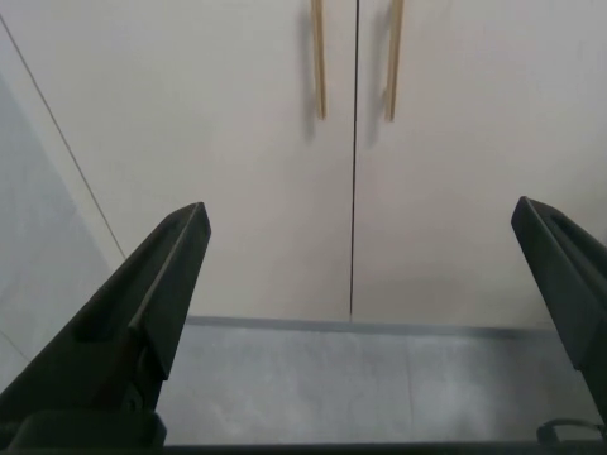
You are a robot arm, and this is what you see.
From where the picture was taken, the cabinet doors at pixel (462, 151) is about 0.499 m away.
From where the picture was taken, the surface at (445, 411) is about 0.738 m away.
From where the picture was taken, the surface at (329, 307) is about 0.739 m away.
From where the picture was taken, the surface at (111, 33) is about 0.440 m away.
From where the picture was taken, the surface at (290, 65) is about 0.445 m away.
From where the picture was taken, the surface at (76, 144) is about 0.541 m away.
